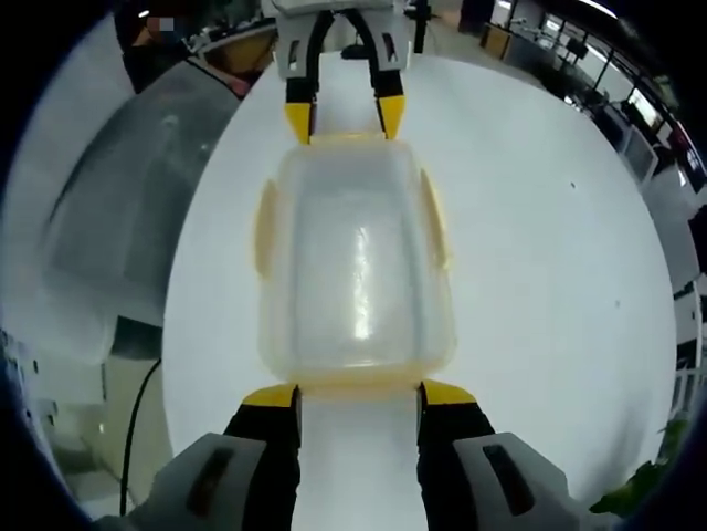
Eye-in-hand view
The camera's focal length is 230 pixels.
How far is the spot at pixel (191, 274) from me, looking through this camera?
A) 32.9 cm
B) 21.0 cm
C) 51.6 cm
B)

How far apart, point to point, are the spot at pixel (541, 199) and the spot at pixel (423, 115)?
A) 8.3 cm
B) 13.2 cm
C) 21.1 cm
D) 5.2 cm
C)

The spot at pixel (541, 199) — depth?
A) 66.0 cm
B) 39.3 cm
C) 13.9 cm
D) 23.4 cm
D)

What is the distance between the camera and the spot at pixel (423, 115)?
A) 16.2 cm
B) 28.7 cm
B)

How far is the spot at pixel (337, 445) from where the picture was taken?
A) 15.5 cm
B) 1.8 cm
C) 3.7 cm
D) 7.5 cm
A)

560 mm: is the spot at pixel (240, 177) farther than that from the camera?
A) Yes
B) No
B)

